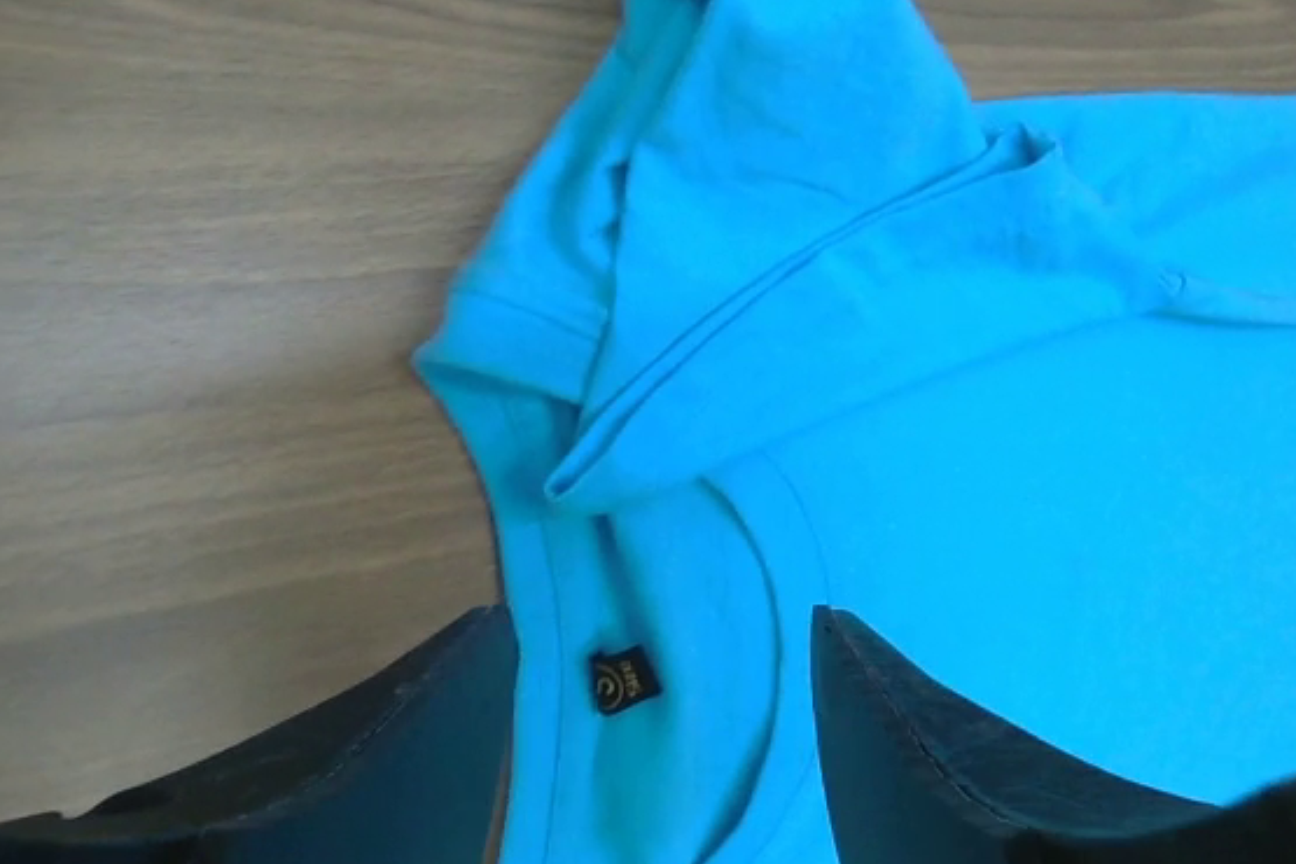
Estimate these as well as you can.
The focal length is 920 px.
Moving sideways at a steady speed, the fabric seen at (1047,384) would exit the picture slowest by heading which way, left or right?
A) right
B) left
B) left
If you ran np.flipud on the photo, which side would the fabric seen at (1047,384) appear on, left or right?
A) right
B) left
A) right
